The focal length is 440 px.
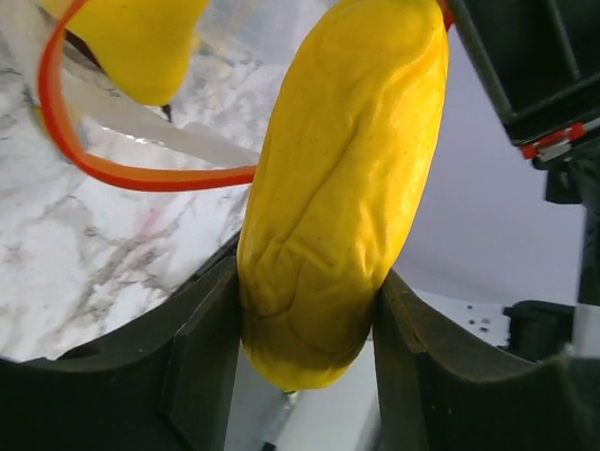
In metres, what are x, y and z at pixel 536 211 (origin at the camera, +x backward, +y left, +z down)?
(-0.700, -0.388, -0.023)

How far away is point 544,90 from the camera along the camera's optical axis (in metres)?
0.133

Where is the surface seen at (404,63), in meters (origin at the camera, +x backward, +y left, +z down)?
(-0.101, -0.024, -0.038)

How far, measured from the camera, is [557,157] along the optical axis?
14.2 centimetres

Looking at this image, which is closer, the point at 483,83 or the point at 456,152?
the point at 483,83

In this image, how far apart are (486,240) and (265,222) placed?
0.730 meters

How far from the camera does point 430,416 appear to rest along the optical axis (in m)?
0.061

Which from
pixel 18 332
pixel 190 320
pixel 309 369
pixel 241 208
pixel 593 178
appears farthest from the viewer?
pixel 241 208

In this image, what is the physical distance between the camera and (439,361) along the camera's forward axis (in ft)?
0.213

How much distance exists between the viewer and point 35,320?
326 millimetres

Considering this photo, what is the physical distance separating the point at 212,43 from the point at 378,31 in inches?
14.01

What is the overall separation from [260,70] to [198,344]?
480 mm

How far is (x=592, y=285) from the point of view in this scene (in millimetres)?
255

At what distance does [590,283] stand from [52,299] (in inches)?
14.46

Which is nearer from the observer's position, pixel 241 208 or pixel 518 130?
pixel 518 130

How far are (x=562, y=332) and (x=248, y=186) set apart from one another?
0.395 m

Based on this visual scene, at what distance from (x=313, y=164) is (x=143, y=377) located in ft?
0.205

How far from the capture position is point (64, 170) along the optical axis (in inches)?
12.41

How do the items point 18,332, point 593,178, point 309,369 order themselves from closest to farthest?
point 309,369 → point 593,178 → point 18,332

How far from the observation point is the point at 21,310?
313 millimetres

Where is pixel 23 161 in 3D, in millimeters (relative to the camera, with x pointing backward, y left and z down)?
(-285, 175, -40)

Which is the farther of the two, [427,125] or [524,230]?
[524,230]

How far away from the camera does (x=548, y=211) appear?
69.0 cm
